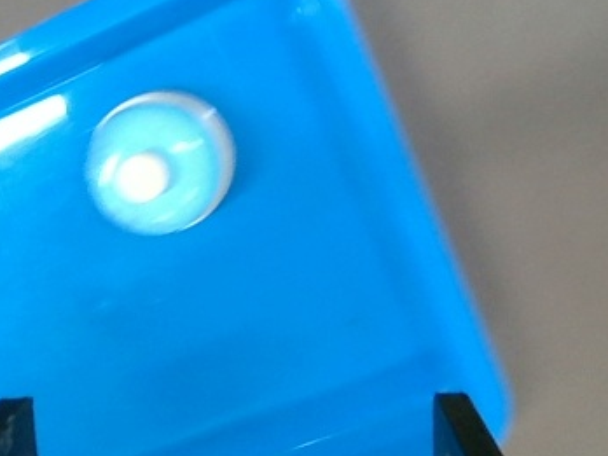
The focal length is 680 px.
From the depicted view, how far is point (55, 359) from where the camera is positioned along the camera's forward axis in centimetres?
35.2

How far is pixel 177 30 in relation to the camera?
29.8 cm

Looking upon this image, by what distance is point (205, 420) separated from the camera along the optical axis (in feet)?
1.18

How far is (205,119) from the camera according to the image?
0.973 feet

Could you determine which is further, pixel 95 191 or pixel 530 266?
pixel 530 266

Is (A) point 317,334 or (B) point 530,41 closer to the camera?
(B) point 530,41

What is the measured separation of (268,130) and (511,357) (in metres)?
0.16

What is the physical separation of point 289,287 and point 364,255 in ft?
0.13

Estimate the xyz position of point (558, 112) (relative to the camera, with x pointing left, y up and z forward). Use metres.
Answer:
(-0.115, 0.052, 0.305)

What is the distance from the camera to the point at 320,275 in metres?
0.33

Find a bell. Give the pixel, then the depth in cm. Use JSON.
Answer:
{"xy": [159, 165], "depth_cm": 27.5}

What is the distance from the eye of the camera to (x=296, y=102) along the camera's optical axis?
1.005 feet

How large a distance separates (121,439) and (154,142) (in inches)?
6.84

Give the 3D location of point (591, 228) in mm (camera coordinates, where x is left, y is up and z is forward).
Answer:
(-134, 0, 321)

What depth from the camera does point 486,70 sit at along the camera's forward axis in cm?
30.1

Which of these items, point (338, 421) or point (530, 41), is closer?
point (530, 41)

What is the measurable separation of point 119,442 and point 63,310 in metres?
0.08

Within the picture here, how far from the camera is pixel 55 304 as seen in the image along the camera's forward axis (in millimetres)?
343
